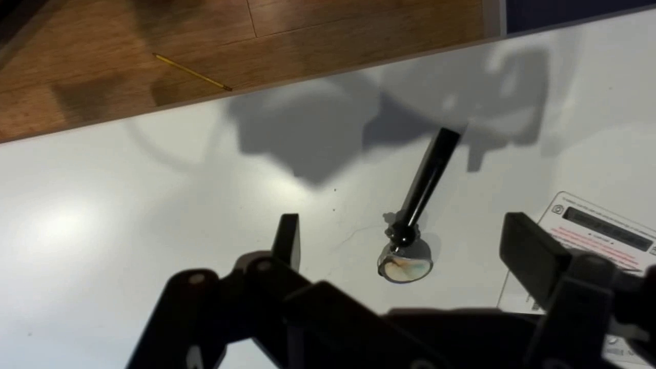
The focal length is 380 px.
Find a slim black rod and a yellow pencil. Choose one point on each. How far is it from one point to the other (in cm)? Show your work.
Slim black rod: at (441, 150), depth: about 19.3 cm
Yellow pencil: at (165, 59), depth: about 90.2 cm
Difference in the image plane: about 53.8 cm
Depth difference = 90.2 - 19.3 = 70.9 cm
Total distance = sqrt(difference in the image plane^2 + depth difference^2) = sqrt(53.8^2 + 70.9^2) = 89.0 cm
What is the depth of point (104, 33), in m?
0.874
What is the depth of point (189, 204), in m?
0.206
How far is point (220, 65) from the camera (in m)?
0.912
